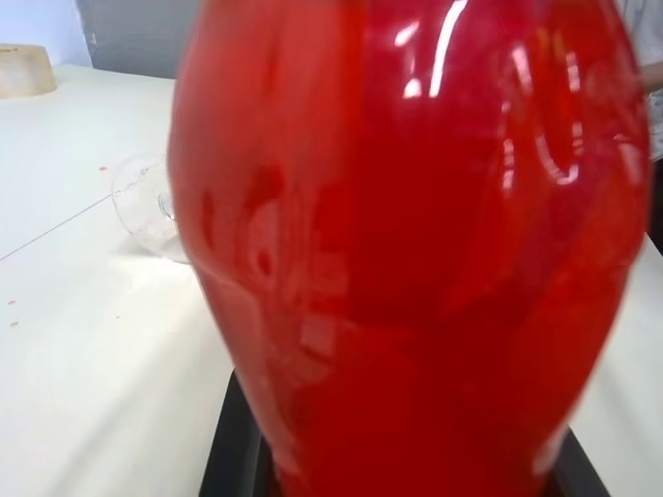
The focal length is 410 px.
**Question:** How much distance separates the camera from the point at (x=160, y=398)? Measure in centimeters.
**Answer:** The range from the camera to the point at (x=160, y=398) is 20.4cm.

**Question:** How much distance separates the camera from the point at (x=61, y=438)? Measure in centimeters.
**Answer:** The range from the camera to the point at (x=61, y=438) is 18.5cm.

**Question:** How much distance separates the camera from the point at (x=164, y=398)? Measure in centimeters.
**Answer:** The range from the camera to the point at (x=164, y=398) is 20.4cm.

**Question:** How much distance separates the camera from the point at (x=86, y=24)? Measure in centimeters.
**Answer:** The range from the camera to the point at (x=86, y=24) is 81.9cm.

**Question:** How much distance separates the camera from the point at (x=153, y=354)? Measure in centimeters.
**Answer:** The range from the camera to the point at (x=153, y=354) is 22.5cm.

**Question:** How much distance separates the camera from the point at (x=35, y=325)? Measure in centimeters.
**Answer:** The range from the camera to the point at (x=35, y=325) is 23.8cm.

